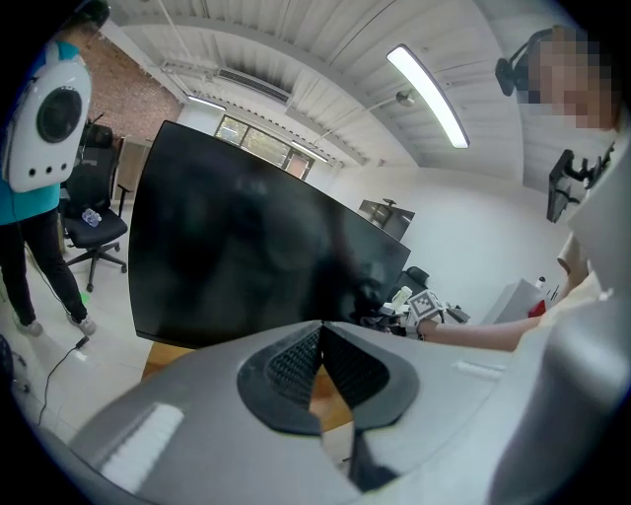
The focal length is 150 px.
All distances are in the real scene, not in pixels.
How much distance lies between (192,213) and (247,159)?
10.9cm

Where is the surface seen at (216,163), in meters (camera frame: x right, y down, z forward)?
(-0.136, -0.120, 0.164)

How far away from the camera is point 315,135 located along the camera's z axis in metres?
3.519

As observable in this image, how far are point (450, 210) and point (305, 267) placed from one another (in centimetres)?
240.7

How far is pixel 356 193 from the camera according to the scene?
3.552 m

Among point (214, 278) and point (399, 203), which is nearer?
point (214, 278)

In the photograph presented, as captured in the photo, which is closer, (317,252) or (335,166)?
(317,252)

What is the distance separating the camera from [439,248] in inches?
66.25

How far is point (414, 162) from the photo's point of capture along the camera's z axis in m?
2.081

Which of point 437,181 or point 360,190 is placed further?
point 360,190

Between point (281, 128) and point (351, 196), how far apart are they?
306.7 centimetres

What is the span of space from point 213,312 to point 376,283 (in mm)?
374

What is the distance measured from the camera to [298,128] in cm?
347.6

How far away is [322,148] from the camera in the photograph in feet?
13.537

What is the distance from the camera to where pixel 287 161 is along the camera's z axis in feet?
14.807

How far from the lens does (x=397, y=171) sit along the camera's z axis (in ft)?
8.585

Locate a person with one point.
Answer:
(38, 159)

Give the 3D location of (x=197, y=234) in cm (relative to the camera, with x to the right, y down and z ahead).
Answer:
(-16.9, -2.4, 18.0)
